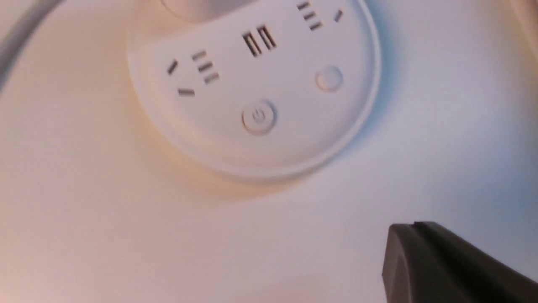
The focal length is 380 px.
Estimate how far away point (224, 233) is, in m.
0.204
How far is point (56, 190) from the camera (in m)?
0.200
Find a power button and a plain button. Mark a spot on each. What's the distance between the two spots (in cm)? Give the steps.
Power button: at (258, 112), depth ≈ 18.7 cm
Plain button: at (329, 78), depth ≈ 19.6 cm
Difference across the image ≈ 4.1 cm
Depth difference = 19.6 - 18.7 = 0.9 cm
Distance = √(difference across the image² + depth difference²) = √(4.1² + 0.9²) = 4.2 cm
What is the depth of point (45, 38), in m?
0.215
